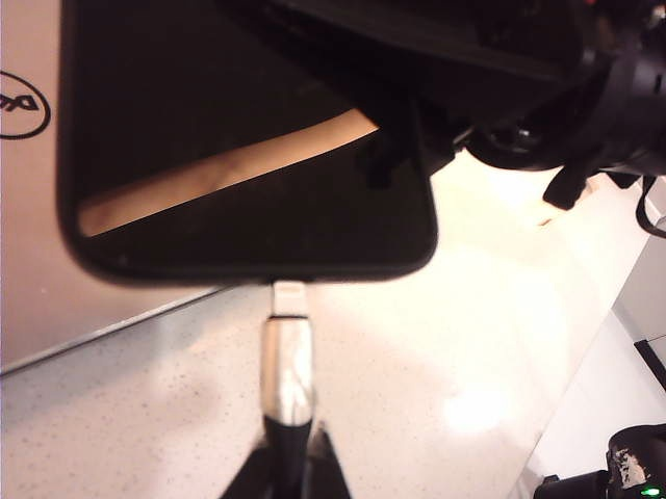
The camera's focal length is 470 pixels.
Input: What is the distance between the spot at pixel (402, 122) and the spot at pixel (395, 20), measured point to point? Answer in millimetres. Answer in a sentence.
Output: A string stretched from the spot at pixel (402, 122) to the spot at pixel (395, 20) would measure 24 mm.
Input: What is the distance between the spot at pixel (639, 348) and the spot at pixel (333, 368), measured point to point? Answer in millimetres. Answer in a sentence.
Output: A string stretched from the spot at pixel (639, 348) to the spot at pixel (333, 368) would measure 2515 mm.
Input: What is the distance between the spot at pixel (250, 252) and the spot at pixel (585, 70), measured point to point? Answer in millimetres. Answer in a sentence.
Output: A string stretched from the spot at pixel (250, 252) to the spot at pixel (585, 70) would measure 95 mm.
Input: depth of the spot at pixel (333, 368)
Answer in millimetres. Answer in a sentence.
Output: From the viewpoint of this photo, the spot at pixel (333, 368) is 274 mm away.
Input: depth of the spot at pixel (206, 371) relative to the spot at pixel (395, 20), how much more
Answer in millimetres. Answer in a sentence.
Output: The depth of the spot at pixel (206, 371) minus the depth of the spot at pixel (395, 20) comes out to 113 mm.
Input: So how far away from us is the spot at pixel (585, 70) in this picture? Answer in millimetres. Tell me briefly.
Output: The spot at pixel (585, 70) sits 118 mm from the camera.
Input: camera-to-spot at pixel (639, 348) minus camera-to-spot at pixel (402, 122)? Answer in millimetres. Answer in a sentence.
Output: With the spot at pixel (402, 122) set to zero depth, the spot at pixel (639, 348) sits at 2173 mm.
